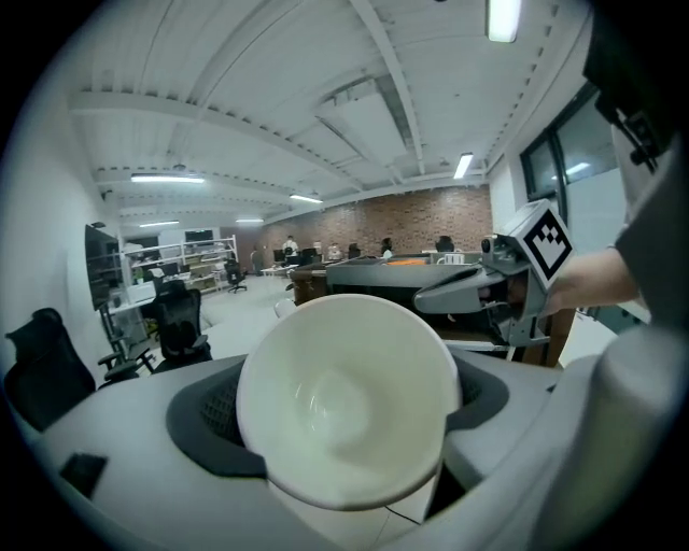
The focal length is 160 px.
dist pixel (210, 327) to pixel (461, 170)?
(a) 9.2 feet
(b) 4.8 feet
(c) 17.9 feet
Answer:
(c)
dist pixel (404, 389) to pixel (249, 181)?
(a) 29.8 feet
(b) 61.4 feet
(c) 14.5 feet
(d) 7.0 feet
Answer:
(c)
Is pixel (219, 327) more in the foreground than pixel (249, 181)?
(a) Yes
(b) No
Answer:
(a)
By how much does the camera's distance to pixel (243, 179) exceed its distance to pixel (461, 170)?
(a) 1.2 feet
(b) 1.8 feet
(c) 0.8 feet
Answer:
(b)
